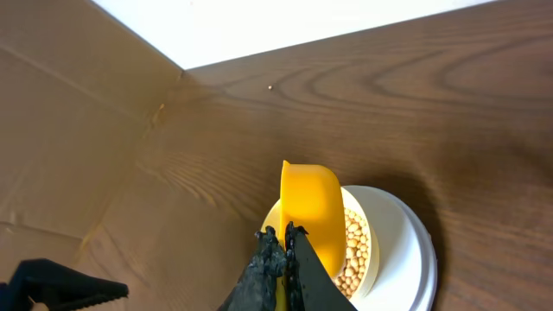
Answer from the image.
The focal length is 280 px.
the point at 417,199 rearward offset from the point at 524,214 (cm): 5.8
estimated 3D distance, the point at 518,240 to the point at 487,165 (cm): 6.9
distance from the point at 395,263 to the point at 524,214 (cm): 11.0
